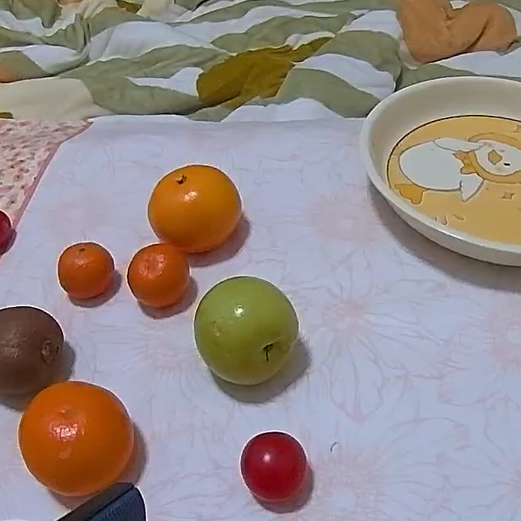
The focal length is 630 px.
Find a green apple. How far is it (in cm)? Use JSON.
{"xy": [244, 319], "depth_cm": 30.3}
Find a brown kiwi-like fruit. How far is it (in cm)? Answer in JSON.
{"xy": [16, 345], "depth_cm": 30.8}
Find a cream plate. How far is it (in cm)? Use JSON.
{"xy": [500, 171], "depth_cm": 43.4}
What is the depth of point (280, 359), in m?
0.320
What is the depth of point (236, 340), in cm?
30.3
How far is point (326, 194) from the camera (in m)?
0.426
